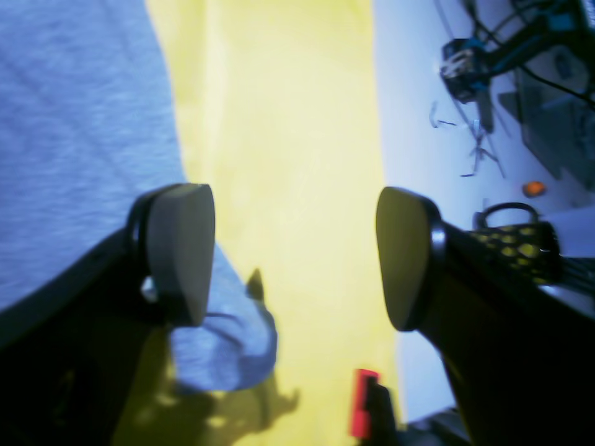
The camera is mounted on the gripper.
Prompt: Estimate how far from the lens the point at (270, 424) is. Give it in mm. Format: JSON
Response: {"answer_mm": 235}

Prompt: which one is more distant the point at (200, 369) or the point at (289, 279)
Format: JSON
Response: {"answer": "point at (289, 279)"}

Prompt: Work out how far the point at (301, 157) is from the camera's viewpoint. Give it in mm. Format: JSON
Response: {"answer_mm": 303}

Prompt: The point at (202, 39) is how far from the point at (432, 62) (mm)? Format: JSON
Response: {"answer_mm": 423}

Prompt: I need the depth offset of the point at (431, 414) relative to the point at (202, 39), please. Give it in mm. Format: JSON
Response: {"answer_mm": 113}

